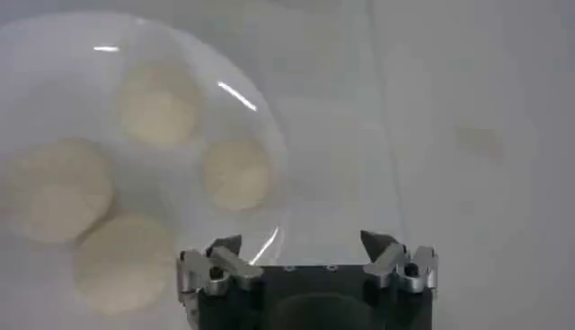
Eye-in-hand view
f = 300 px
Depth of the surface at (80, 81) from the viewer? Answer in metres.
0.263m
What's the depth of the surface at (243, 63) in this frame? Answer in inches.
14.4in
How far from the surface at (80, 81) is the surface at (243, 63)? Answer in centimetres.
17.4cm
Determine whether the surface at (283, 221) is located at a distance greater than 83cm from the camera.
no
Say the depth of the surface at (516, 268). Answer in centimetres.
34.3cm
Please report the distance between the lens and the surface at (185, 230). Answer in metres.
0.300m
